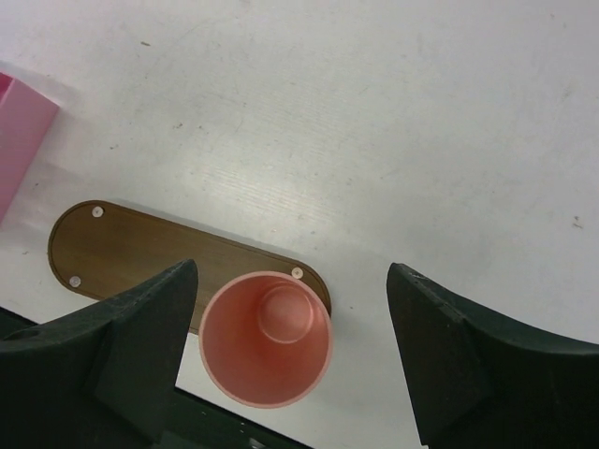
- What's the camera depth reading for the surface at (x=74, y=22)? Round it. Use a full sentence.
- The distance between the camera and the surface at (x=74, y=22) comes out to 45 centimeters.
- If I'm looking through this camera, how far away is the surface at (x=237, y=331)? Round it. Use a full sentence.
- The distance between the camera and the surface at (x=237, y=331) comes out to 30 centimeters.
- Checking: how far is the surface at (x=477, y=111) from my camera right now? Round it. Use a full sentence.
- The camera sees the surface at (x=477, y=111) at a depth of 40 centimeters.
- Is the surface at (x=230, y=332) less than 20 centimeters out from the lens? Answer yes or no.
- no
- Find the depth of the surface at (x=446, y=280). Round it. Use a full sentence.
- Looking through the camera, the surface at (x=446, y=280) is about 38 centimeters away.
